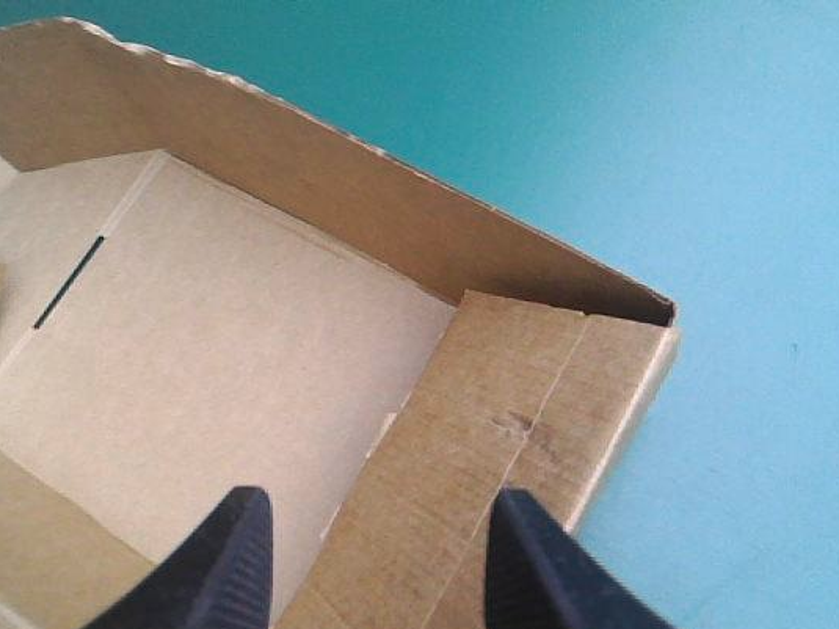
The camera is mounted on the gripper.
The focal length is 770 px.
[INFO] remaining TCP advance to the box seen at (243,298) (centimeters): 26
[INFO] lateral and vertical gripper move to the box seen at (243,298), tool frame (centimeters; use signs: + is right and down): (-6, 4)
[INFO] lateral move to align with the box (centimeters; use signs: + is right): -6
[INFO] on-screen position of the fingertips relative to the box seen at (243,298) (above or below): below
